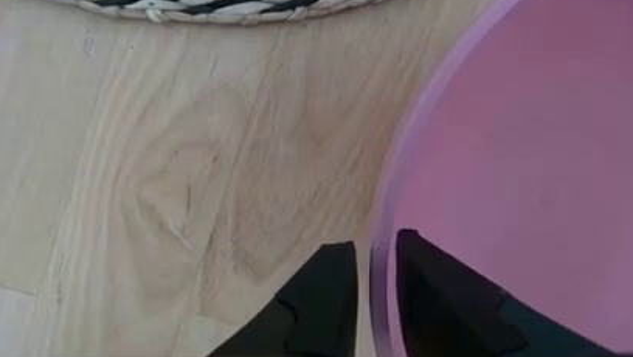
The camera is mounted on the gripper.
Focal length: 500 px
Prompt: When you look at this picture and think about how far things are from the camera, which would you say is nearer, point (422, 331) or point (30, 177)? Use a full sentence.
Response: Between point (422, 331) and point (30, 177), the one closer to the camera is point (422, 331).

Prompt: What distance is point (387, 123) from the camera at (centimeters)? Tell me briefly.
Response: Point (387, 123) lies at roughly 16.6 centimetres from the camera.

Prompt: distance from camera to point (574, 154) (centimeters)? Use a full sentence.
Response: Seen from the camera, point (574, 154) lies at a depth of 14.8 centimetres.

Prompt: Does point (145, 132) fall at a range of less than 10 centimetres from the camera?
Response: Nope.

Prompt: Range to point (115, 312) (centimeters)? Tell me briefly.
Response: Along the camera's viewing axis, point (115, 312) is 16.6 centimetres out.

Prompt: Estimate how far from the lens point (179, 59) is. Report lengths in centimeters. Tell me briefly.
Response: The scene depth at point (179, 59) is 16.1 centimetres.

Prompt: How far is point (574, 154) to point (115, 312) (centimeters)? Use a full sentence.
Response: The real-world distance between point (574, 154) and point (115, 312) is approximately 15.3 centimetres.

